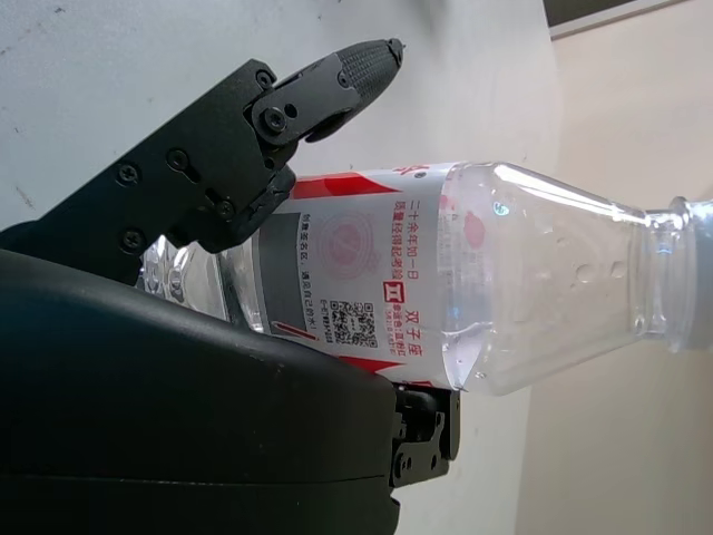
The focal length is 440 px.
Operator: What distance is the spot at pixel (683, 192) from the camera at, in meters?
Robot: 0.703m
